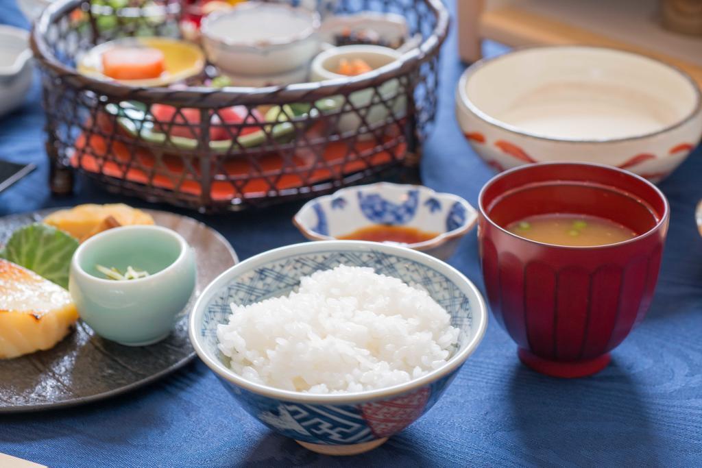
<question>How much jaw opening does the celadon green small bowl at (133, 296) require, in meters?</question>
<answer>Approx. 0.060 meters.</answer>
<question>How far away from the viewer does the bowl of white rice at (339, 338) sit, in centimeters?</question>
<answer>Approx. 53.0 centimeters.</answer>
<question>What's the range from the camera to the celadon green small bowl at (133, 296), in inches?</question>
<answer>Approx. 23.0 inches.</answer>
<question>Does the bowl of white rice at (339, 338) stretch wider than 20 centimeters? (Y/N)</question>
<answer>N.</answer>
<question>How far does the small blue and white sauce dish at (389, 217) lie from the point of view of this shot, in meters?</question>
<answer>Approx. 0.684 meters.</answer>
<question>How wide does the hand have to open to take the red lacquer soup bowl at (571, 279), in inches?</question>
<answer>Approx. 3.7 inches.</answer>
